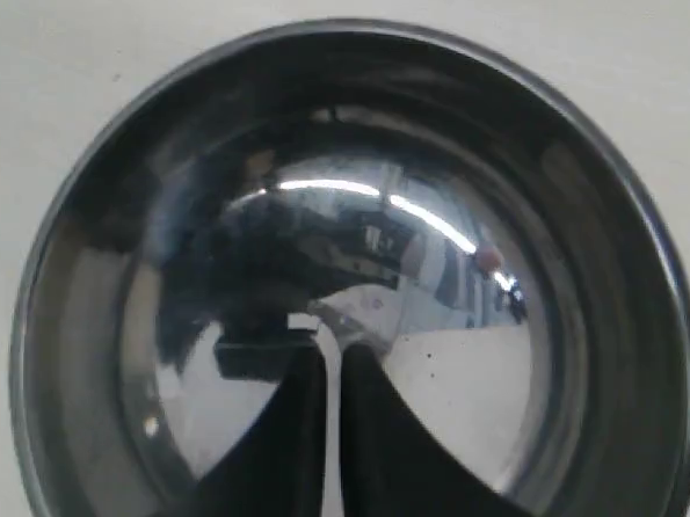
Let me know the depth of point (19,145). Answer in millimetres.
=> 249 millimetres
Please tell me whether point (607,80) or point (12,225) is farther from the camera.
=> Point (12,225)
Tell me the distance from the viewpoint to point (666,160). Answer in millimetres.
=> 175 millimetres
Point (57,39) closer than 100 millimetres to the lens?
=> No
In this photo, does point (618,63) lie less than 300 millimetres from the point the shot was taken from?
=> Yes
Is the separation between point (445,437) and the camera under 90 millimetres?
=> No
